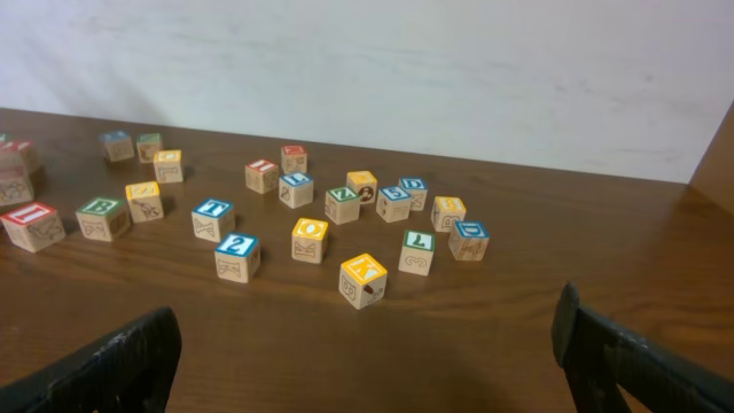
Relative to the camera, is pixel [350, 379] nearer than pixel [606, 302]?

yes

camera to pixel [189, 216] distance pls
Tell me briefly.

It's about 40.7 cm away.

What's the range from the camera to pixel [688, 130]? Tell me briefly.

Pixel [688, 130] sits about 58.6 cm away.

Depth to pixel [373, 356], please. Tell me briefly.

The depth is 28.1 cm.

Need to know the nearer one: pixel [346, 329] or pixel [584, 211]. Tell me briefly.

Looks like pixel [346, 329].

